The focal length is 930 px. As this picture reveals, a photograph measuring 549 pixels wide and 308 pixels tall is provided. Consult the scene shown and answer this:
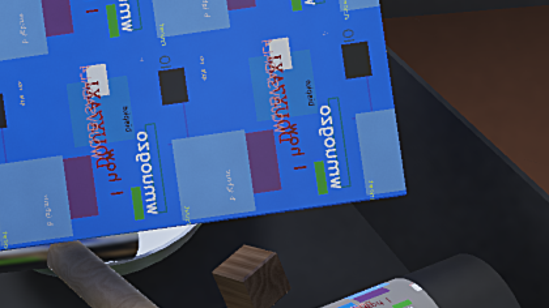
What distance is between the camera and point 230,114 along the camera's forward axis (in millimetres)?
502

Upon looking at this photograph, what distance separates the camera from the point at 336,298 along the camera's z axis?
0.684 metres

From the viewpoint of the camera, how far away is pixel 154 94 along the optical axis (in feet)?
1.652

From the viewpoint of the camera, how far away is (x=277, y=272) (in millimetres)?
626

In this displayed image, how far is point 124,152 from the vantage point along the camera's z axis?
504 millimetres

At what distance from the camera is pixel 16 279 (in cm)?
69.7
